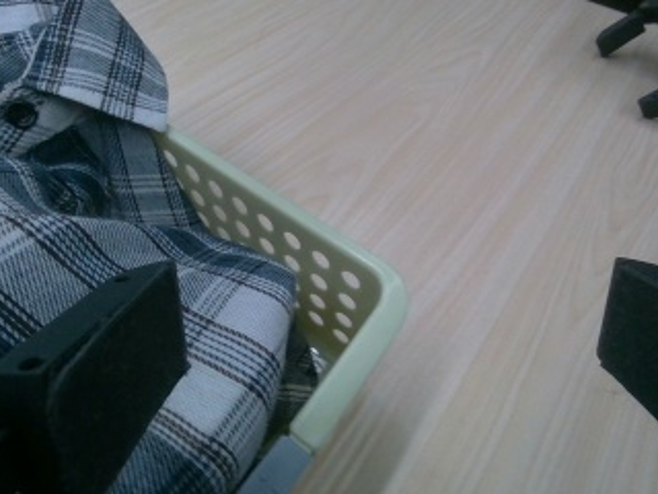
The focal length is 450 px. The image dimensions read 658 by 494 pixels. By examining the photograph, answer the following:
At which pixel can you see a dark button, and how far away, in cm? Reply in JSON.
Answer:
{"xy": [21, 116], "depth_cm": 18.8}

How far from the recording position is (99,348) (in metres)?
0.066

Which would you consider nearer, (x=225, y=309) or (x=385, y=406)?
(x=225, y=309)

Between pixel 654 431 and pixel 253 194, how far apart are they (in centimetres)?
22.4

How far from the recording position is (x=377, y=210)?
29.1 cm

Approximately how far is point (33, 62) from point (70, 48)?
0.050 ft

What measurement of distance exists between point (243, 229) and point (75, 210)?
70 mm

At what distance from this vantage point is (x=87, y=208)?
20.1cm

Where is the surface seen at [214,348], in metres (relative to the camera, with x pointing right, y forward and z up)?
(-0.034, 0.136, -0.031)

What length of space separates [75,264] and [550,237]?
26.5 centimetres

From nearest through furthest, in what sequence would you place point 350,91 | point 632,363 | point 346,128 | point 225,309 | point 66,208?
point 632,363 → point 225,309 → point 66,208 → point 346,128 → point 350,91

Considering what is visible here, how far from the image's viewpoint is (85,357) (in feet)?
0.208

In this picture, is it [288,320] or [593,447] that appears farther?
[593,447]

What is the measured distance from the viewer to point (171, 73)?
0.373 meters

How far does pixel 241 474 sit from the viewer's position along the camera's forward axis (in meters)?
0.124

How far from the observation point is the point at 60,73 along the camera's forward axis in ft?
0.614

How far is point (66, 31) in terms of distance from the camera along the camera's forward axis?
190 millimetres

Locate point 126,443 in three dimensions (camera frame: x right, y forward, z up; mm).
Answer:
(-33, 73, -32)
